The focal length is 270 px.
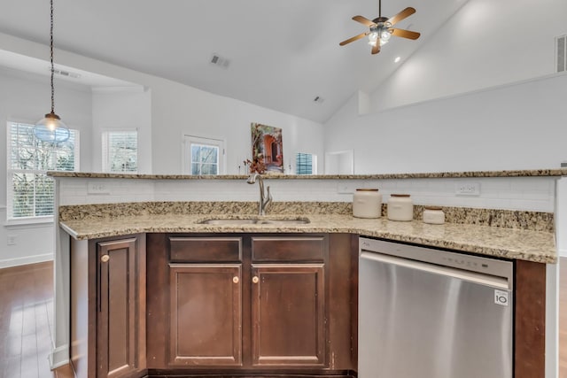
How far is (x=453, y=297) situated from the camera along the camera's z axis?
1084mm

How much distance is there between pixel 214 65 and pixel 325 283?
157 inches

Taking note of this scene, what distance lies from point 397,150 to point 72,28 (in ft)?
18.6

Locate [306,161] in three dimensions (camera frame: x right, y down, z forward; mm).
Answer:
(603, -705, 6902)

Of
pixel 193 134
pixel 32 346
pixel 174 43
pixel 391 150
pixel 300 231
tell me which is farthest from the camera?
pixel 391 150

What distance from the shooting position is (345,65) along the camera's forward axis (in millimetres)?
5285

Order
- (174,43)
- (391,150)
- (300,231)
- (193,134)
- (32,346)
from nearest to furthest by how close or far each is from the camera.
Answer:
1. (300,231)
2. (32,346)
3. (174,43)
4. (193,134)
5. (391,150)

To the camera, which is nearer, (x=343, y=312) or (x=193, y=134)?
(x=343, y=312)

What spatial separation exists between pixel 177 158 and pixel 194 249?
10.8 ft

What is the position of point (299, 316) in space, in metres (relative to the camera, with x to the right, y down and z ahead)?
(0.09, 0.69, 1.45)

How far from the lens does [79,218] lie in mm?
1708

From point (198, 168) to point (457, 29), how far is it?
5.65m

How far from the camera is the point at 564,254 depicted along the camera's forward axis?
416 centimetres

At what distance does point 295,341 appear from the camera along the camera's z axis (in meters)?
1.45

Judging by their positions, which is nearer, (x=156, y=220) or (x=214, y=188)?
(x=156, y=220)

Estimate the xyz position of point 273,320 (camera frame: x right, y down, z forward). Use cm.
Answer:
(-6, 72, 146)

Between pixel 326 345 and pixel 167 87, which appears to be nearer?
pixel 326 345

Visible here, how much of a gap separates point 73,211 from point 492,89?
6038mm

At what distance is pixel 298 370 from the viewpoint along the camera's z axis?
149cm

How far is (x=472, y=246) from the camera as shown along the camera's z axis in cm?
104

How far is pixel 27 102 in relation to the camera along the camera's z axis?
3914mm

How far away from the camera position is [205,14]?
135 inches

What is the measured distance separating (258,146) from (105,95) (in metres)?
2.75
